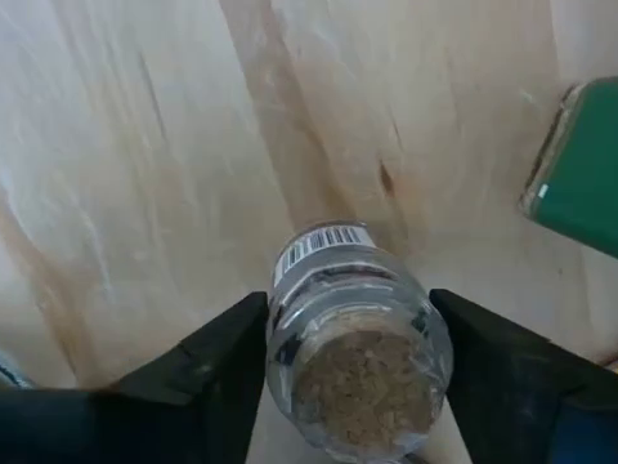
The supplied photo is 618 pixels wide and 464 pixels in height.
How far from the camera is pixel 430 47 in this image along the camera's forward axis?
0.390 ft

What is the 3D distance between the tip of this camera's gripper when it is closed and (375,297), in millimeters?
29

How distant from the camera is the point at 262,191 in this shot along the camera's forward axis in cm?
12.7

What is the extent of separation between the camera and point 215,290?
13.5cm

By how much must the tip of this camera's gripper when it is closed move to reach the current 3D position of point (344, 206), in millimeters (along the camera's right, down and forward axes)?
(1, -28, 20)

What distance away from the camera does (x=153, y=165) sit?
124 millimetres

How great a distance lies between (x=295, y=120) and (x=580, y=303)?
0.114m

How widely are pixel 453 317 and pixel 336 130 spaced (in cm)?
6.4

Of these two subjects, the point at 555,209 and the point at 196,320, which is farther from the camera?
the point at 196,320

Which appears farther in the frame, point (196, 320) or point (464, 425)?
point (196, 320)

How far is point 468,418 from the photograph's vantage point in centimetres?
8.3

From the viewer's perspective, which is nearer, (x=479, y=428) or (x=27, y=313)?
(x=479, y=428)

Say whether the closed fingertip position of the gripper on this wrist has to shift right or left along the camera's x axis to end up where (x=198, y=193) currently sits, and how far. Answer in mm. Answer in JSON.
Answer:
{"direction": "left", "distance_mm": 43}

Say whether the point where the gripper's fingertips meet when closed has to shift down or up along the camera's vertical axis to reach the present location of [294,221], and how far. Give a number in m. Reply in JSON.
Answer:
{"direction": "up", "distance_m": 0.024}

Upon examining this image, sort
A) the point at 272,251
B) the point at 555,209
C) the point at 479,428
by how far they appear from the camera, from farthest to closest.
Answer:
the point at 272,251 > the point at 555,209 > the point at 479,428

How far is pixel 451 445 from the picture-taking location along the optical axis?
0.155 m

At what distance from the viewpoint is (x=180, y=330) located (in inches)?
5.44

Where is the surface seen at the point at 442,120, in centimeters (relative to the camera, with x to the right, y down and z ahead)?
(4.0, -3.3, 12.4)

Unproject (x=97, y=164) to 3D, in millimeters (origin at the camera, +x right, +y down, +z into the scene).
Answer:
(-63, -20, 123)

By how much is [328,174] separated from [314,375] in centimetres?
6.7

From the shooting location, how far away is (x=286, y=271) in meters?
0.103

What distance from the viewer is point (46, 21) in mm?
113

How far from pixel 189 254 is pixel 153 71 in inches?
2.15

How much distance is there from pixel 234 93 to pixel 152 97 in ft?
0.077

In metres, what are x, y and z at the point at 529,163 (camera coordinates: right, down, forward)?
(0.068, -0.021, 0.128)

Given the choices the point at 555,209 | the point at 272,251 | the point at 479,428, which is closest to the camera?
the point at 479,428

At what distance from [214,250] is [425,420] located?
0.263ft
